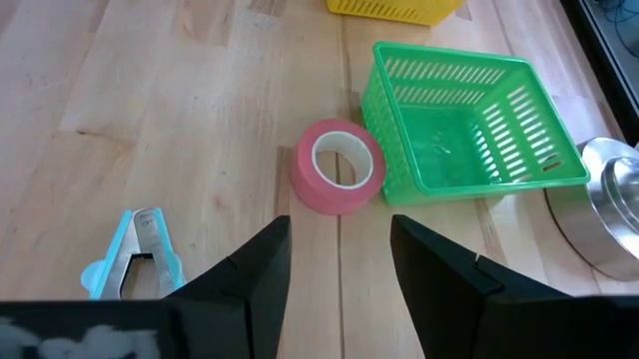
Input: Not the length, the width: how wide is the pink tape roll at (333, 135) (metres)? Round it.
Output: Just about 0.06 m.
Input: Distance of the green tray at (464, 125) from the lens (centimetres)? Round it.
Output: Approximately 30 cm.
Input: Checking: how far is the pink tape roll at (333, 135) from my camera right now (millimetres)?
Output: Estimated at 221 mm.
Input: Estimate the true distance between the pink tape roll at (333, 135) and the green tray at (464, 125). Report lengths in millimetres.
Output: 147 mm or so.
